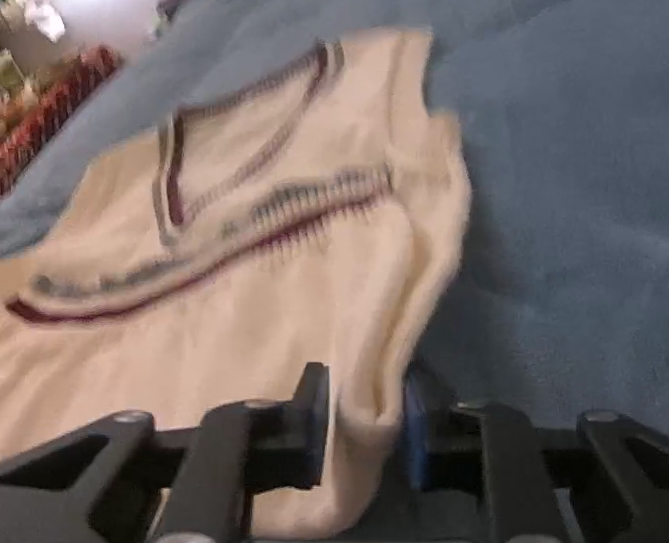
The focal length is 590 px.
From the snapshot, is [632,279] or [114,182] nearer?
[632,279]

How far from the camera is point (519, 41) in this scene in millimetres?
326

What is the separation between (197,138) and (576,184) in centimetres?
39.1

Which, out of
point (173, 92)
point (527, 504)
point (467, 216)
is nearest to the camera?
point (527, 504)

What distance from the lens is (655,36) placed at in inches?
9.67

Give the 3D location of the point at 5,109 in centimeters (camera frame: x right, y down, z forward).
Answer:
(-104.9, -49.4, 162.1)

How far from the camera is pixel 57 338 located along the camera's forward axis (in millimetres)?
346

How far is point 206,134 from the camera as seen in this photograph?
518 millimetres

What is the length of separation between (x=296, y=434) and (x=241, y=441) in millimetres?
14

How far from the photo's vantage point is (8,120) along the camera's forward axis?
1.568m

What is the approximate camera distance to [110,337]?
32.4cm

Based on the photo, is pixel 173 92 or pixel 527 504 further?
pixel 173 92

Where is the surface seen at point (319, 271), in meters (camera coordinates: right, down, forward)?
(-0.007, 0.000, 0.267)

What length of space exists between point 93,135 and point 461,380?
660 millimetres

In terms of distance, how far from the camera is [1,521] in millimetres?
58

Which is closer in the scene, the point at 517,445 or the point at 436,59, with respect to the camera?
the point at 517,445

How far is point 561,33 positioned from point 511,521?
312 millimetres

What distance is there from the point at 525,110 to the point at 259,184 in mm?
177

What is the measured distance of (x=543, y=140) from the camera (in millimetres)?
247

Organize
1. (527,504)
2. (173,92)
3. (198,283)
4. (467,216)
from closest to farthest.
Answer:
1. (527,504)
2. (467,216)
3. (198,283)
4. (173,92)

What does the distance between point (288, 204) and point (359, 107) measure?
0.095 metres

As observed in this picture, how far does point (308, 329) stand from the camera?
0.733ft

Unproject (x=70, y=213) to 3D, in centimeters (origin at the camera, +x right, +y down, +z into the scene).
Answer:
(-24.6, -5.1, 51.3)
